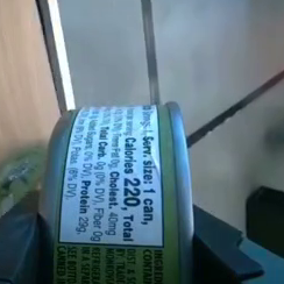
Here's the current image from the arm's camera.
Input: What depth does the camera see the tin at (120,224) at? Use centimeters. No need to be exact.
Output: It's 8 centimeters away.
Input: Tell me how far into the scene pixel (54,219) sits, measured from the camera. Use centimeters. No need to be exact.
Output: Depth: 8 centimeters.
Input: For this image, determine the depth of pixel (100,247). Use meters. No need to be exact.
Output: Close to 0.08 meters.
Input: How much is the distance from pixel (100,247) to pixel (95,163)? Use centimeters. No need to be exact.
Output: Estimated: 2 centimeters.
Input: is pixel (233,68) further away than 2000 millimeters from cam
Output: Yes.
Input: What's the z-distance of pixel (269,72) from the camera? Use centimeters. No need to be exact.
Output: About 292 centimeters.
